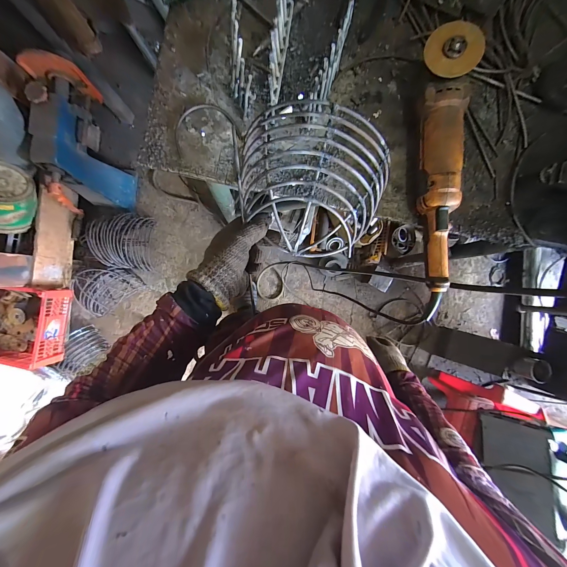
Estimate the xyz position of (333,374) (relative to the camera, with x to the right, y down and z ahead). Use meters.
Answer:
(0.053, 0.098, 0.274)

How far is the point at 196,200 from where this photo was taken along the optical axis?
1.29 m

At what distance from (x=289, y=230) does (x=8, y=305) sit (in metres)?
1.23

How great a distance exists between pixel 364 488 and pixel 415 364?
137.4 centimetres

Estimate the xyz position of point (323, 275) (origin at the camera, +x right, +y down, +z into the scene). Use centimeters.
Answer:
(20.5, -4.3, 130.0)

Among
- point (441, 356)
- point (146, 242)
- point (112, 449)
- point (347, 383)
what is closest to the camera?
point (112, 449)

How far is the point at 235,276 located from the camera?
14.10 inches

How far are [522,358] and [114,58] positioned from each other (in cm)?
230.7

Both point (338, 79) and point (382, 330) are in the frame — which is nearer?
point (338, 79)

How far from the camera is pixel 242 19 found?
1.402ft

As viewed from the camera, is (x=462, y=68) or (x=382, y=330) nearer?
(x=462, y=68)

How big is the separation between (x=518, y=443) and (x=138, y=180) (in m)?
1.99

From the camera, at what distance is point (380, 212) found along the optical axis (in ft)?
1.45

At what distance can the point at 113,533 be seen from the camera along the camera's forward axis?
0.12 metres

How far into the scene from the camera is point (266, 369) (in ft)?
0.85

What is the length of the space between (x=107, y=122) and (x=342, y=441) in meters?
1.65

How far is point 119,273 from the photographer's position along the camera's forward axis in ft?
3.94

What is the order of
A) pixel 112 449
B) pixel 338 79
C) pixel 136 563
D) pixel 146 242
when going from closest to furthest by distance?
1. pixel 136 563
2. pixel 112 449
3. pixel 338 79
4. pixel 146 242

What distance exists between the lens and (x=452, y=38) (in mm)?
356

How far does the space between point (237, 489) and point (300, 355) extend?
0.15 metres

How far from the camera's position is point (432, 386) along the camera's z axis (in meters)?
1.30

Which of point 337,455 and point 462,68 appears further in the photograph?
point 462,68

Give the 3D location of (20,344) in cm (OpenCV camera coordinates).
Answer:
(-112.5, 26.0, 109.2)
